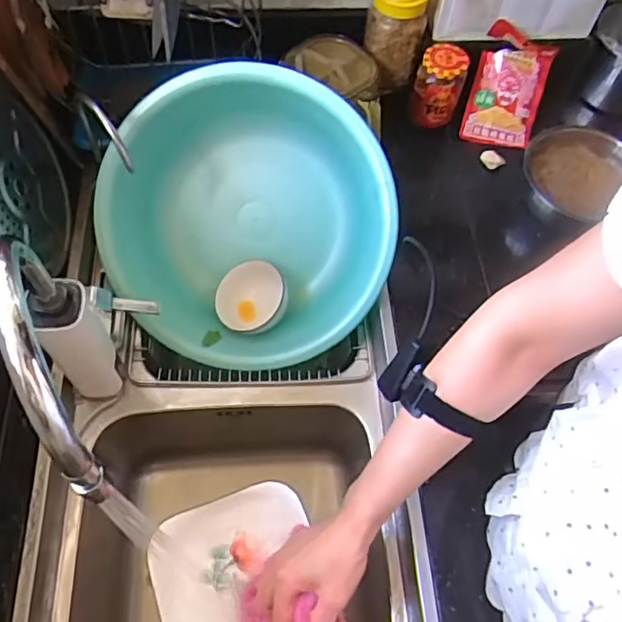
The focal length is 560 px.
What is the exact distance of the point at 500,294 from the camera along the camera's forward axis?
0.471 metres

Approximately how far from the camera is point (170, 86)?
68.0cm

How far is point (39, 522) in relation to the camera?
608 mm

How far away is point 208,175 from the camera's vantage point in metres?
0.809

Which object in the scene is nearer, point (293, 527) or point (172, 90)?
point (293, 527)

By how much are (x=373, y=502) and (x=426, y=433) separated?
83 mm

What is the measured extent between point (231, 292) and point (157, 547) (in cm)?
38.8

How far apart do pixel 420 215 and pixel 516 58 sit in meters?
0.292

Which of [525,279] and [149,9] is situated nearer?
[525,279]

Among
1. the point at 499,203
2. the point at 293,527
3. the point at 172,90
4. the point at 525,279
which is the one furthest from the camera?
the point at 499,203

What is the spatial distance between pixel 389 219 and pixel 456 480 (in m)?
0.320

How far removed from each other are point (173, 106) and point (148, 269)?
230 mm

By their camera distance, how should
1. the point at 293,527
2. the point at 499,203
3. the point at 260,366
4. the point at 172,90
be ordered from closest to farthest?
the point at 293,527
the point at 172,90
the point at 260,366
the point at 499,203

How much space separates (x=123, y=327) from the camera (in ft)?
2.485

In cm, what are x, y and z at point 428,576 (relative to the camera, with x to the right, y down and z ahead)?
(12.6, 28.4, 60.3)

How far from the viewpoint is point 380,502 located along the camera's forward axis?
0.518 meters

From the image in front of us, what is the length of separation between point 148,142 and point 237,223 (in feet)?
0.614

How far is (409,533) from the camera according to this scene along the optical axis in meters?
0.641

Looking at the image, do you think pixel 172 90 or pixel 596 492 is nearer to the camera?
pixel 596 492

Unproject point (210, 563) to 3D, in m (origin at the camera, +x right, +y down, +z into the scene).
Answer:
(-0.109, 0.275, 0.613)

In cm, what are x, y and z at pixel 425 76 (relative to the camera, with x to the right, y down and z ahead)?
(16.7, -34.4, 82.3)

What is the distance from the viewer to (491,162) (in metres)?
0.859

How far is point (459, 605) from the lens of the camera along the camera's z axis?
1.920 feet
